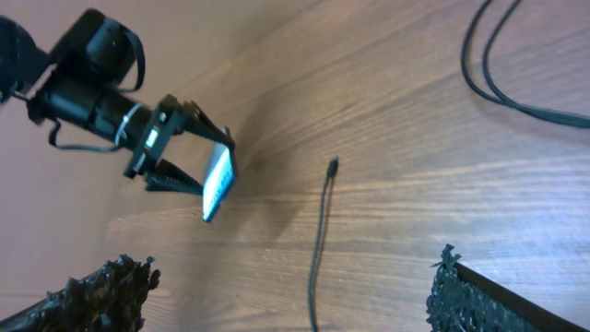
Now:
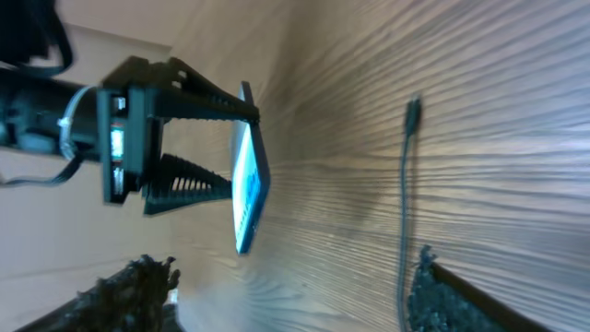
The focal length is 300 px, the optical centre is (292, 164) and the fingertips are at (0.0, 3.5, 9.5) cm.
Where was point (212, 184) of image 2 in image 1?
[191, 184]
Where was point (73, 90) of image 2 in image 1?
[133, 103]
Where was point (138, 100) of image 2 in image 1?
[176, 117]
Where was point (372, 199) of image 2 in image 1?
[300, 220]
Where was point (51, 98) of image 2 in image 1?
[121, 103]
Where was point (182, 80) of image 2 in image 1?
[198, 114]
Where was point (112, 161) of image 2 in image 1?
[144, 147]
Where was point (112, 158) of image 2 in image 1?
[145, 145]
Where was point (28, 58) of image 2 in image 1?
[112, 79]
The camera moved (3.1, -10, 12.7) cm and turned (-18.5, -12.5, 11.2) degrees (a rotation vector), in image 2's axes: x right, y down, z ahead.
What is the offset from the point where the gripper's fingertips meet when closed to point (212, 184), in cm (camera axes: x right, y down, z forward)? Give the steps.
Match in image 1: (191, 184)
Lens distortion: small
Without the rotation = (191, 184) rotated by (18.5, 12.5, -11.2) degrees = (255, 100)
Disparity in y = 100 - 184 = -84 px
Pixels from centre = 100 - 164 = -64 px
Depth = (focal length * move down - pixels from centre * move ahead) / disparity = (300 * (-10) - (-64) * 12.7) / (-84) = (-3000 - (-812.8)) / (-84) = -2187.2 / (-84) = 26.0 cm
Right of the camera = (x - centre x) * depth / focal length = (212 - 292) * 26.0 / 300 = -6.9 cm
Down from the camera = (y - centre y) * depth / focal length = (184 - 164) * 26.0 / 300 = 1.7 cm
From the fingertips = (right, down, depth) - fingertips = (-6.9, 1.7, 26.0) - (0.0, 3.5, 9.5) = (-6.9, -1.8, 16.5) cm
If I closed now, would that point be between the fingertips? no
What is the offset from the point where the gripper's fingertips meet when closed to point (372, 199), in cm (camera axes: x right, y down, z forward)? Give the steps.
Match in image 1: (300, 220)
Lens distortion: small
Without the rotation = (300, 220) rotated by (18.5, 12.5, -11.2) degrees = (368, 113)
Disparity in y = 113 - 199 = -86 px
Pixels from centre = 113 - 164 = -51 px
Depth = (focal length * move down - pixels from centre * move ahead) / disparity = (300 * (-10) - (-51) * 12.7) / (-86) = (-3000 - (-647.7)) / (-86) = -2352.3 / (-86) = 27.4 cm
Right of the camera = (x - centre x) * depth / focal length = (372 - 292) * 27.4 / 300 = 7.3 cm
Down from the camera = (y - centre y) * depth / focal length = (199 - 164) * 27.4 / 300 = 3.2 cm
From the fingertips = (right, down, depth) - fingertips = (7.3, 3.2, 27.4) - (0.0, 3.5, 9.5) = (7.3, -0.3, 17.9) cm
If I closed now, would that point be between the fingertips? no
